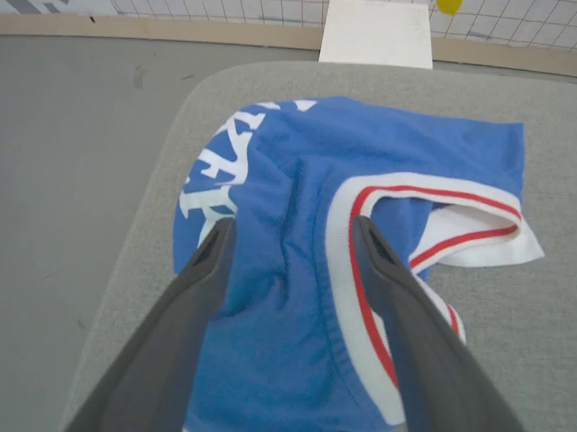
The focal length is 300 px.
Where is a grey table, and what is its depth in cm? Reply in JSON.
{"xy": [574, 335], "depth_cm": 15.1}
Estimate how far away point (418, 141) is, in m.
0.162
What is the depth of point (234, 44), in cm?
79.0
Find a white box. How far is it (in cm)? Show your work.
Pixel: (376, 33)
Edges: (324, 28), (431, 35)
Size in pixels = sqrt((431 - 324)**2 + (35 - 28)**2) = 107 px
Real size ~ 20.4 cm
Depth = focal length * real size / size in pixels = 300 * 20.4 / 107 = 57.2 cm
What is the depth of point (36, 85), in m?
0.799
